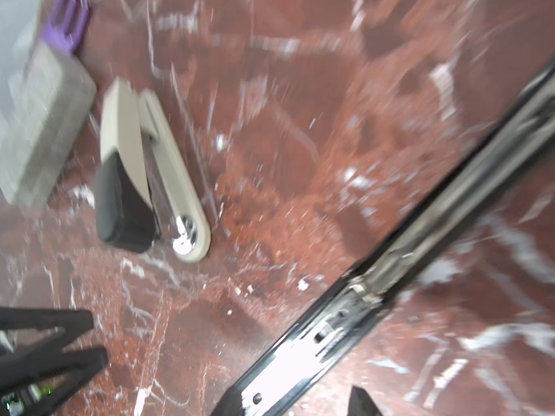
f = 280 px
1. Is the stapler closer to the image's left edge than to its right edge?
yes
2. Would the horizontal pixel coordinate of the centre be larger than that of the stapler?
yes
